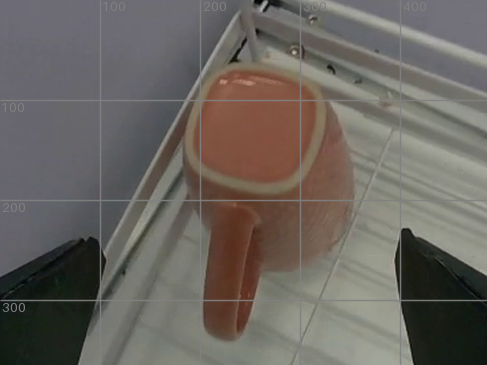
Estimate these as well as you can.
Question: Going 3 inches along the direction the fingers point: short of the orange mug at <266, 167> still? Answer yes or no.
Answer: no

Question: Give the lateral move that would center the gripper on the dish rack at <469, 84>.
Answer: 5.4 inches to the right

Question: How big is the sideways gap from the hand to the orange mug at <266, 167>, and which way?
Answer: 0.3 inches to the right

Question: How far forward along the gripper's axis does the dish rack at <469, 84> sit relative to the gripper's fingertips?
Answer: 7.5 inches

